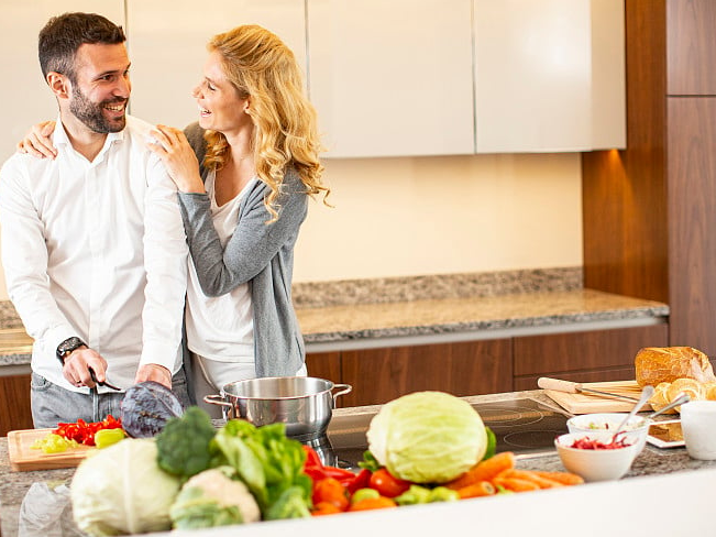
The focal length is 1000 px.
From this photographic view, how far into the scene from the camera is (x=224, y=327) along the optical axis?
2.56m

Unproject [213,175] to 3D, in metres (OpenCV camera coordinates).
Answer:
(-0.38, -0.25, 2.66)

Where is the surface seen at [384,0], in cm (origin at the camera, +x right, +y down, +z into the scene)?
(9, -96, 360)

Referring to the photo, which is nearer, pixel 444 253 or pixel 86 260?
pixel 86 260

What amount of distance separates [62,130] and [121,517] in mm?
1489

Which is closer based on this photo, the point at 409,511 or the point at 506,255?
the point at 409,511

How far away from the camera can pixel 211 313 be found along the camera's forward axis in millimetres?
2566

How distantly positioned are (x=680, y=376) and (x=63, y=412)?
4.88 feet

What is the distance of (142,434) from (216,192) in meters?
1.00

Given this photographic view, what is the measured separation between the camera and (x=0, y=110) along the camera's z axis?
130 inches

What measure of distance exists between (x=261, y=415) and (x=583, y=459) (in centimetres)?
57

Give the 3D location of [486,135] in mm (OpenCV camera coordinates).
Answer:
(484, -499, 3774)

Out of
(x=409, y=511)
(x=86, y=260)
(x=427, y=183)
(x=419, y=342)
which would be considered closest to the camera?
(x=409, y=511)

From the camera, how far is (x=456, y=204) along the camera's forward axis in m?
4.16

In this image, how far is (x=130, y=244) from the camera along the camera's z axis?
8.23 feet

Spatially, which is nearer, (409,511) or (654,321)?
(409,511)

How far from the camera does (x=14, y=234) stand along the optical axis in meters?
2.46

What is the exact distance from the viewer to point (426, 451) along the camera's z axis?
1.40 metres

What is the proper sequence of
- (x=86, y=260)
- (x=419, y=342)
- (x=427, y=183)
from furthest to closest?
(x=427, y=183) → (x=419, y=342) → (x=86, y=260)

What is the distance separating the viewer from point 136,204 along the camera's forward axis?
2.53 m

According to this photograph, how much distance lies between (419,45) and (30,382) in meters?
1.79

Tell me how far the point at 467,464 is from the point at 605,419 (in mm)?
482

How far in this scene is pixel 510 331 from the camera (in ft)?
11.7
